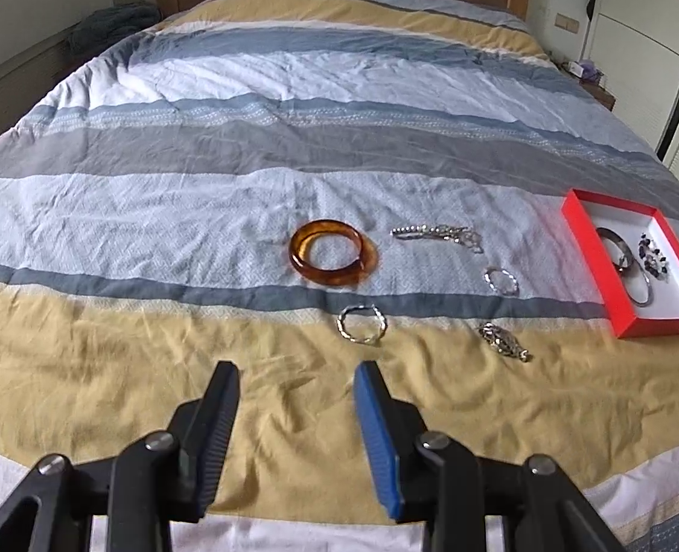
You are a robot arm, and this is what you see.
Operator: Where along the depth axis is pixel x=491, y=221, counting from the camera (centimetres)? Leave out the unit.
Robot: 41.0
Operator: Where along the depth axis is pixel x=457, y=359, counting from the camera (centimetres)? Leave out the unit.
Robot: 28.5
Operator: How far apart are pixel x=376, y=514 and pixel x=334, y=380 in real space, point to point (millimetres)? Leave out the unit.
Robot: 104
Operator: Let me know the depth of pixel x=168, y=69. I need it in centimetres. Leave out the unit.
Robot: 74.0
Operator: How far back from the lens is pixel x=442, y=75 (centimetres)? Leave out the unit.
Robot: 78.4
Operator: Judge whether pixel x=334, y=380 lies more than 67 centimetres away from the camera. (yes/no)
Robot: no
